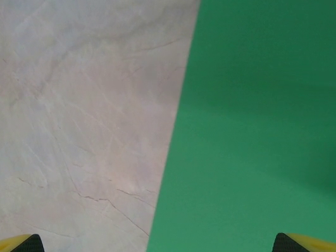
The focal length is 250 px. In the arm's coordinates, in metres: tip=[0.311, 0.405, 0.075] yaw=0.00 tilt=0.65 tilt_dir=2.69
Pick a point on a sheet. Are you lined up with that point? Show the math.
Sheet: at (271, 139)
Spot straight below the gripper: (218, 196)
Offset right in the picture ≈ 0.026 m
Offset up in the picture ≈ 0.035 m
Picture right, in the arm's axes = (cos(yaw), sin(yaw)) = (cos(0.00), sin(0.00)) = (1.000, 0.000)
Picture up, in the arm's axes = (-sin(yaw), cos(yaw)) = (0.000, 1.000)
Move = offset right · picture right + offset up · picture up = 0.026 · (1.000, 0.000) + 0.035 · (0.000, 1.000) = (0.026, 0.035) m
Target = tip + move = (0.311, 0.405) + (0.026, 0.035) = (0.337, 0.440) m
Length of the move = √(0.026² + 0.035²) = 0.044 m
Lined up (within 0.02 m)? 0.044 ≥ 0.02, so no
